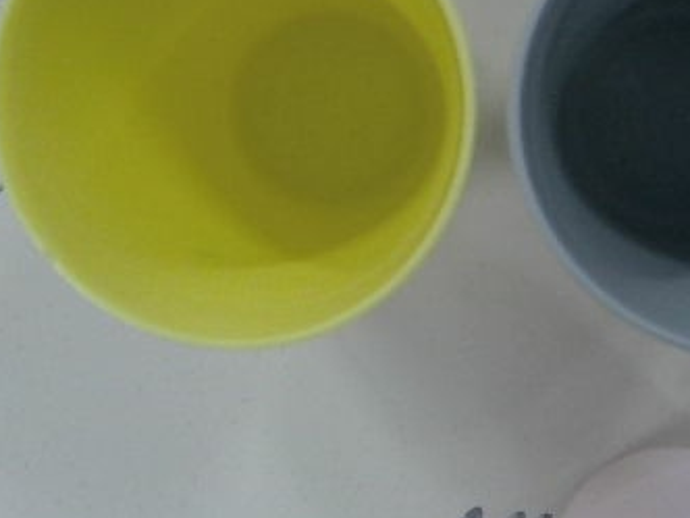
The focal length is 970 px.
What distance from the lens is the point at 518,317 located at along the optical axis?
0.757ft

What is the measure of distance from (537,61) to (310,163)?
8.7 centimetres

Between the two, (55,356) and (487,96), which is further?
(55,356)

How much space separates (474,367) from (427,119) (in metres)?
0.061

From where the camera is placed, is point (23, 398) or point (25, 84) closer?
point (25, 84)

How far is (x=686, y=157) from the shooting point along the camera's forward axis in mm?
216

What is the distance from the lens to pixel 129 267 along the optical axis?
171mm

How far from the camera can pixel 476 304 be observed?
0.762 feet

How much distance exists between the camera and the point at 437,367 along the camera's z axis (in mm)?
236

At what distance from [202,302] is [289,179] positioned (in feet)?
0.219

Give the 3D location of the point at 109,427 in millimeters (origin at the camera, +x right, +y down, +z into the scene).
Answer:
(-58, 42, 253)

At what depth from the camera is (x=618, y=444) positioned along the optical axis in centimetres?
23.1

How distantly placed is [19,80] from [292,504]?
0.429 ft

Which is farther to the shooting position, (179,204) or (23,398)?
(23,398)

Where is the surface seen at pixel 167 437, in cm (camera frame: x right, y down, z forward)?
(-4.4, 4.4, 25.0)

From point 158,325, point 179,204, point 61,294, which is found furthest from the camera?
point 61,294

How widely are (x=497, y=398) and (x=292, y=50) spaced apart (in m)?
0.097

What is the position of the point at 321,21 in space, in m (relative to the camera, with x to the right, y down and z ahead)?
(-0.006, -0.055, 0.225)

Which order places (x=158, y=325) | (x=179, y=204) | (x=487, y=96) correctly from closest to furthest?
1. (x=158, y=325)
2. (x=179, y=204)
3. (x=487, y=96)

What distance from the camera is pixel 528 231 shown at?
22.7cm

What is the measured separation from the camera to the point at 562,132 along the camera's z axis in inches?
8.62

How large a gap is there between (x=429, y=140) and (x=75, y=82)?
0.082m

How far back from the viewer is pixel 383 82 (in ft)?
0.740
